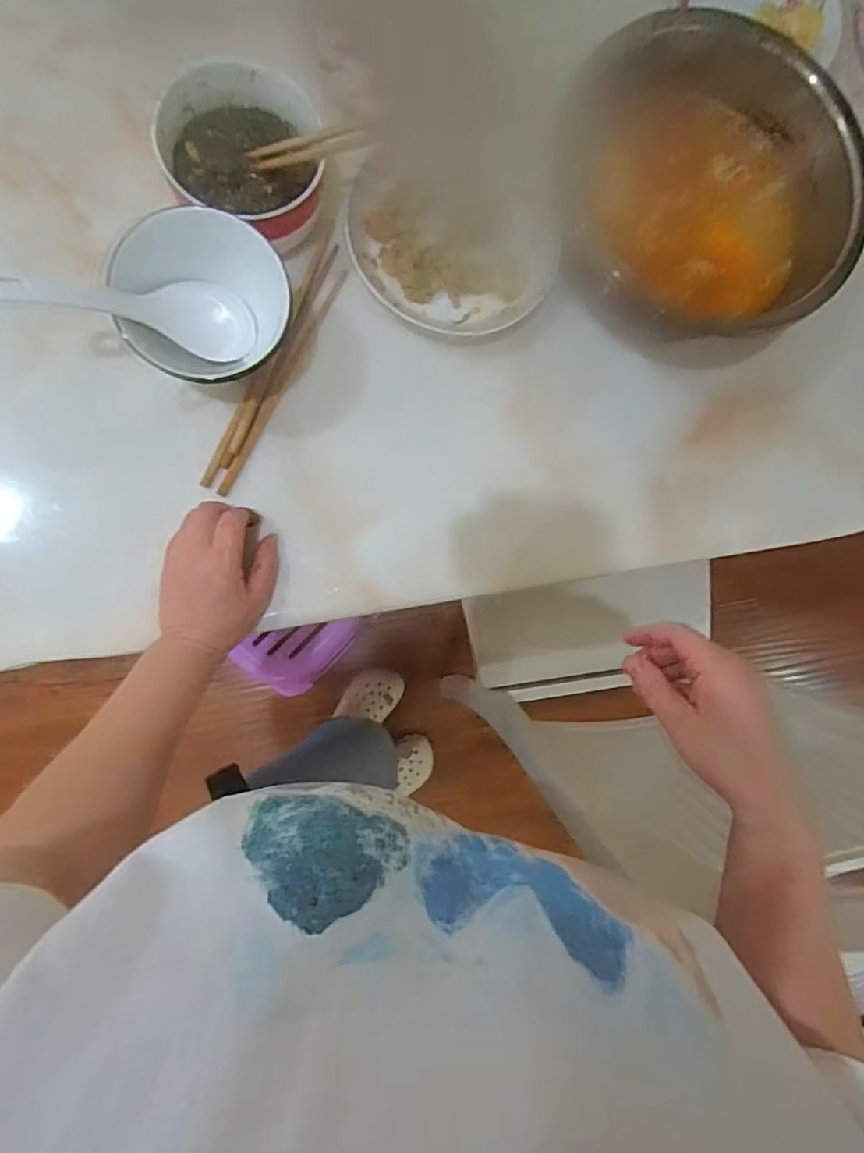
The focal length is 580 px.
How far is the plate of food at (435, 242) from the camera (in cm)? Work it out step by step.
Endpoints: (345, 221), (554, 282)
True span ~ 20.7 cm
Span in the image = sqrt((554 - 345)**2 + (282 - 221)**2) = 218 px
Distance = focal length * true span / span in the image = 580 * 20.7 / 218 = 55.1 cm
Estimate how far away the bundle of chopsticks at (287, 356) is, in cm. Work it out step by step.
Endpoints: (338, 247), (215, 491)
True span ~ 24.5 cm
Span in the image = sqrt((338 - 215)**2 + (491 - 247)**2) = 273 px
Distance = focal length * true span / span in the image = 580 * 24.5 / 273 = 52.1 cm
